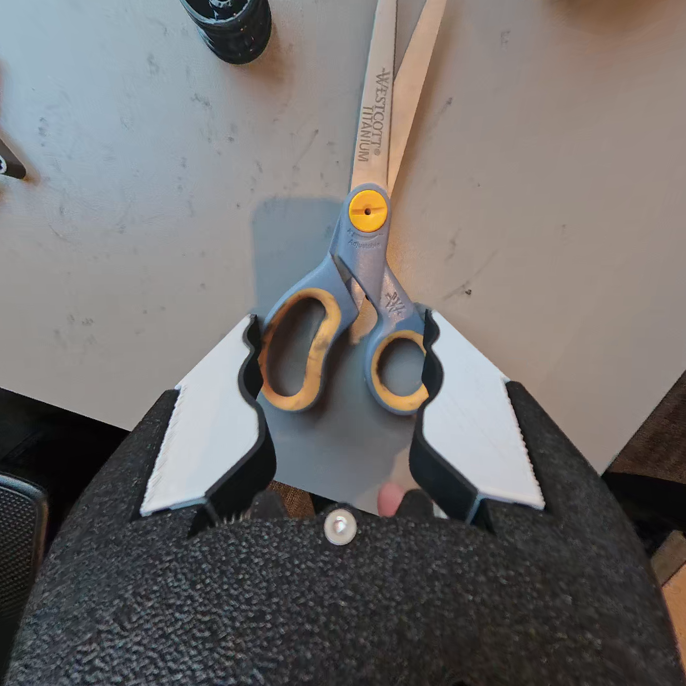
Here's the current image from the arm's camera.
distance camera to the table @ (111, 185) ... 5.3 in
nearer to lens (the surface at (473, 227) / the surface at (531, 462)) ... the surface at (531, 462)
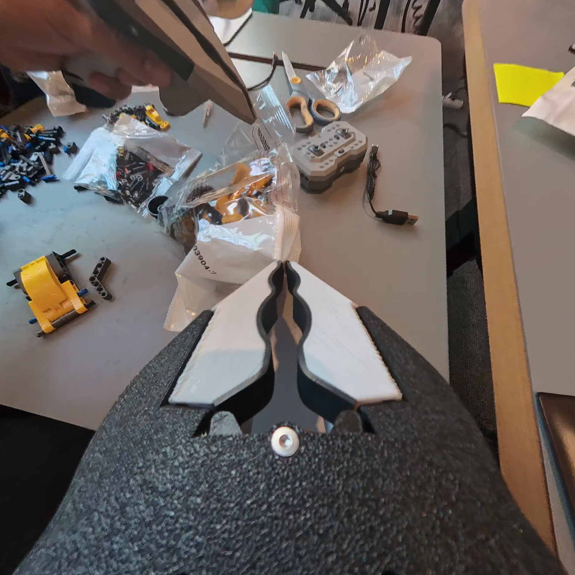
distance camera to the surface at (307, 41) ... 18.1 in
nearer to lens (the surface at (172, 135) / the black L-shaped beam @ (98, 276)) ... the black L-shaped beam @ (98, 276)
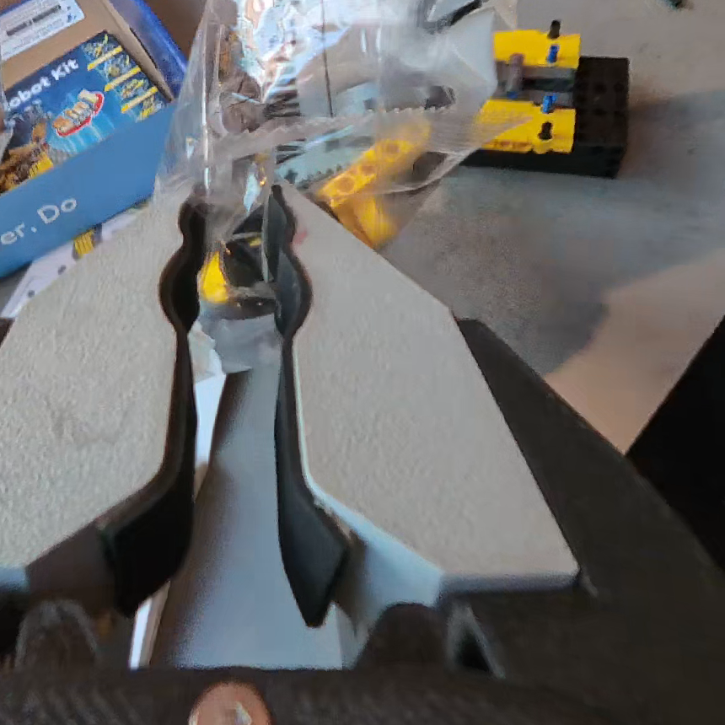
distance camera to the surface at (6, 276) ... 13.4 in
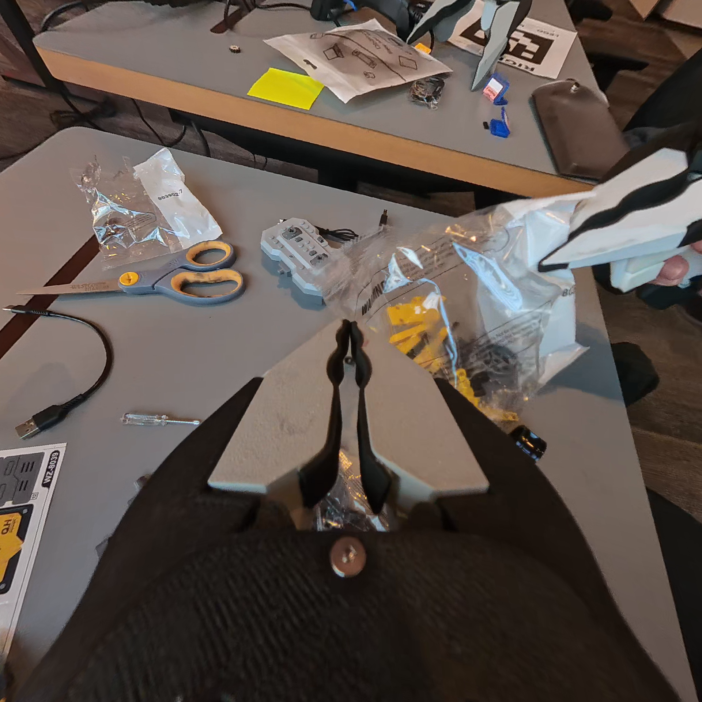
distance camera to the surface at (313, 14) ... 19.0 in
